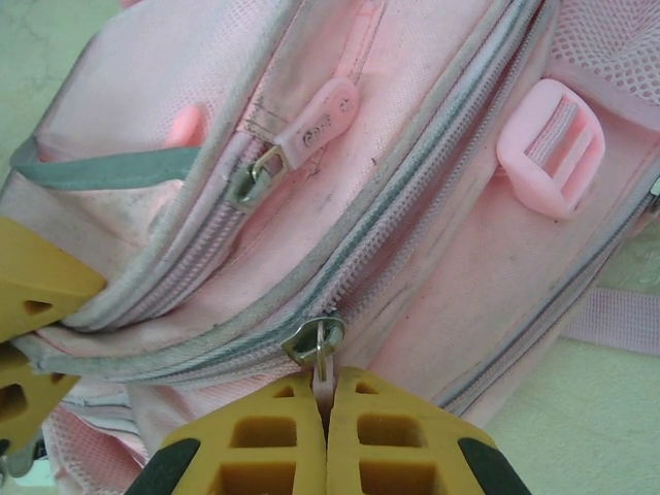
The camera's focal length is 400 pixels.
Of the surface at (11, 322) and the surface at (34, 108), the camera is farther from the surface at (34, 108).
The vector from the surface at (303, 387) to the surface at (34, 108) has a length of 501 mm.
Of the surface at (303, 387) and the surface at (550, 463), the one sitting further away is the surface at (550, 463).
